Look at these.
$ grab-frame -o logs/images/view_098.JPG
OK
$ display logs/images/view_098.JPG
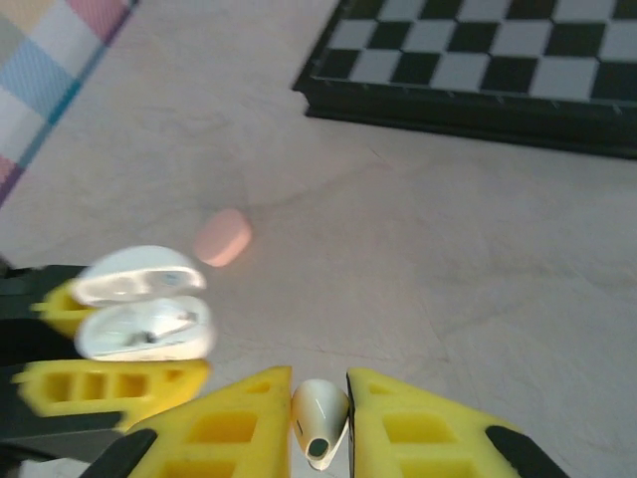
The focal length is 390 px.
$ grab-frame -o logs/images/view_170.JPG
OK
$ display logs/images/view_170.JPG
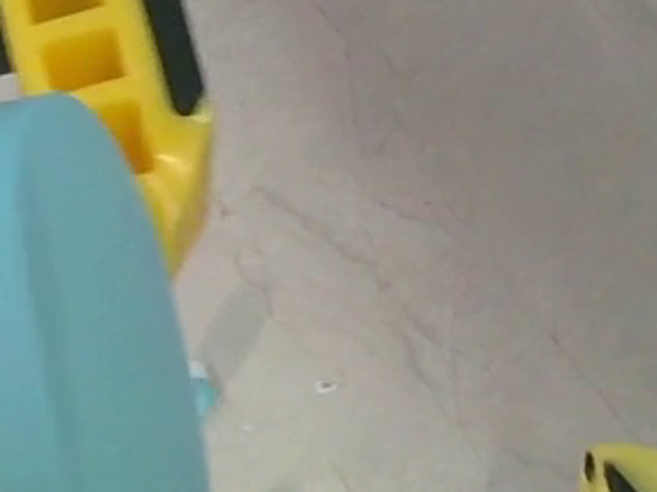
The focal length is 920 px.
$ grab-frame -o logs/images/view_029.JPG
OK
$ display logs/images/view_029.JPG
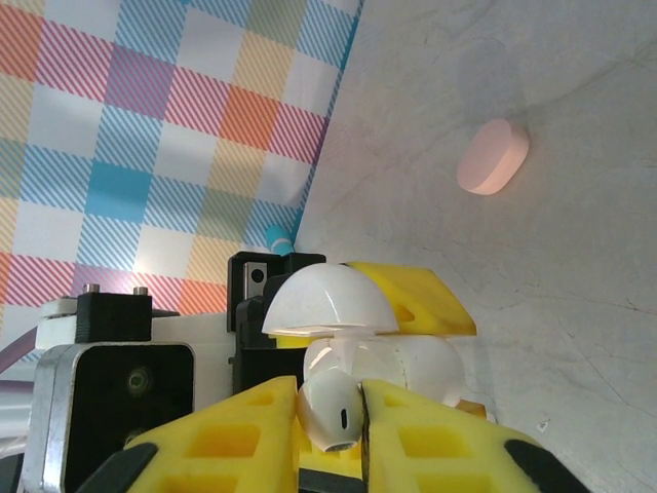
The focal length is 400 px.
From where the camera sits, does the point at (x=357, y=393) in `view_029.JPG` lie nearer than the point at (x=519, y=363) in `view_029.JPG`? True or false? true
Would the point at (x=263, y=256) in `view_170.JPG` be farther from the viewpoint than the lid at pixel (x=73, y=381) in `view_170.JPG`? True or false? true
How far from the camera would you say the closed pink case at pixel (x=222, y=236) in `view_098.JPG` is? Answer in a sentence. Looking through the camera, the closed pink case at pixel (x=222, y=236) in `view_098.JPG` is about 14.6 inches away.
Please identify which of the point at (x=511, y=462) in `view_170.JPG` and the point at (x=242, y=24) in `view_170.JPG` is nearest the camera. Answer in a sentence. Comparing the point at (x=511, y=462) in `view_170.JPG` with the point at (x=242, y=24) in `view_170.JPG`, the nearer to the camera is the point at (x=511, y=462) in `view_170.JPG`.
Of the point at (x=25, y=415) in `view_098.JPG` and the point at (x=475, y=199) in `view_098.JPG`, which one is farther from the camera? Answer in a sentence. Looking at the point at (x=475, y=199) in `view_098.JPG` and the point at (x=25, y=415) in `view_098.JPG`, the one further back is the point at (x=475, y=199) in `view_098.JPG`.
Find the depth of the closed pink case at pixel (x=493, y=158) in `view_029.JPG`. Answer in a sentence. The closed pink case at pixel (x=493, y=158) in `view_029.JPG` has a depth from the camera of 11.8 inches.
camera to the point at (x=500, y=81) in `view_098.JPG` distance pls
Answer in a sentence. The point at (x=500, y=81) in `view_098.JPG` has a depth from the camera of 12.6 inches.
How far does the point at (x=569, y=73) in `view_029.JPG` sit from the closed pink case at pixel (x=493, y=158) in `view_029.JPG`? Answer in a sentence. The direct distance between the closed pink case at pixel (x=493, y=158) in `view_029.JPG` and the point at (x=569, y=73) in `view_029.JPG` works out to 3.0 inches.
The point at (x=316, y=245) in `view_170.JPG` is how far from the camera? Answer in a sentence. The point at (x=316, y=245) in `view_170.JPG` is at a depth of 15.5 inches.
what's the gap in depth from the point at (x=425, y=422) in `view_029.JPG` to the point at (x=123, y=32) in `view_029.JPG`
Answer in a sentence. From the viewpoint, the point at (x=123, y=32) in `view_029.JPG` is farther than the point at (x=425, y=422) in `view_029.JPG` by approximately 20.4 inches.
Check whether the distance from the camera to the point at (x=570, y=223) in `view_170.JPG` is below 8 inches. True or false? false
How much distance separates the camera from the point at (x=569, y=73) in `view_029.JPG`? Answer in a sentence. The image puts the point at (x=569, y=73) in `view_029.JPG` at a depth of 11.1 inches.
